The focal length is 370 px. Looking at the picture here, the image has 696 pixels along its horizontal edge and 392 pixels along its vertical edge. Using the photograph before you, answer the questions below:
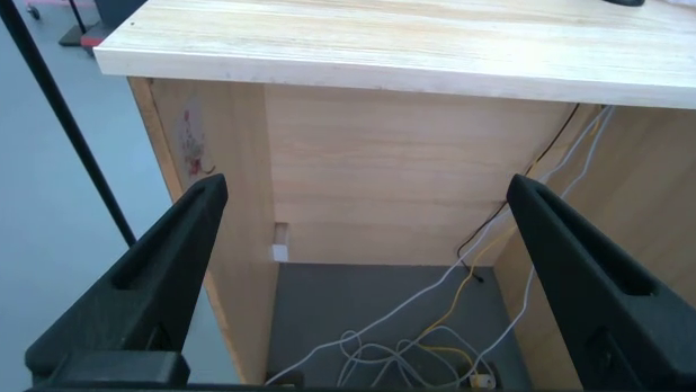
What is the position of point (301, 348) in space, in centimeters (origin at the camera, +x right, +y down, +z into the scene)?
(-13.4, 43.5, 103.8)

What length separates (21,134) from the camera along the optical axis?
164.8 centimetres

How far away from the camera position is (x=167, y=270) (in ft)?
0.285

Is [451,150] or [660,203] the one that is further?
[451,150]

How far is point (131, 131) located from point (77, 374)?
212.5 cm

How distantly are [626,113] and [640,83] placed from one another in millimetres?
623

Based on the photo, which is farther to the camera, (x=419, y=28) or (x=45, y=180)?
(x=45, y=180)

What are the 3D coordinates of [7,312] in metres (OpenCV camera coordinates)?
(-1.068, 0.364, 1.133)

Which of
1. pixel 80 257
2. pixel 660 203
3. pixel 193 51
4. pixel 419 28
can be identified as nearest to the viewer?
pixel 193 51

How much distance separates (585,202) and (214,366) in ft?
3.466

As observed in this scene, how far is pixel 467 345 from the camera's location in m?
1.091

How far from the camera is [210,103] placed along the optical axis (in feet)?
1.362

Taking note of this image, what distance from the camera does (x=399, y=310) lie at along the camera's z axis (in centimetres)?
113.9

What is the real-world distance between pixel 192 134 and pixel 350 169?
604 mm

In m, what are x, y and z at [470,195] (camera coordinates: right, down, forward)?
(0.337, 0.001, 1.029)

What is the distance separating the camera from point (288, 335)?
105.8cm

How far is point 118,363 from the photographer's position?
0.208 feet

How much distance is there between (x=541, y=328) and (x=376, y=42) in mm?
1010

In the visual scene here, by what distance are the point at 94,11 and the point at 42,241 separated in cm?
193.4

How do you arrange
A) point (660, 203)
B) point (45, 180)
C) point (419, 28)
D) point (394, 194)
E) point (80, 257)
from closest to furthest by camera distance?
point (419, 28)
point (660, 203)
point (394, 194)
point (80, 257)
point (45, 180)

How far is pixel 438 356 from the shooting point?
3.488 ft

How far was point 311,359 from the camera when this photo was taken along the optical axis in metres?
1.022

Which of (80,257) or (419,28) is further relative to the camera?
(80,257)
